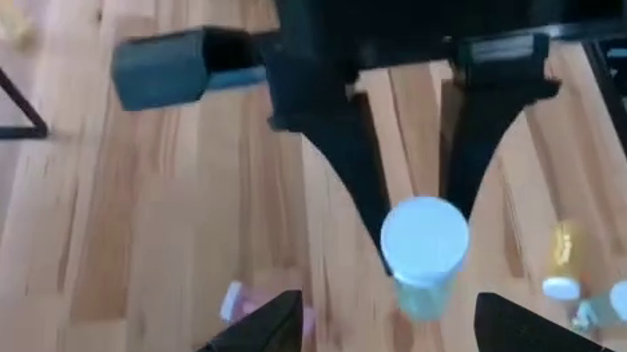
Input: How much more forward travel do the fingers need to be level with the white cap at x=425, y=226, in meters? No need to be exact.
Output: 0.02
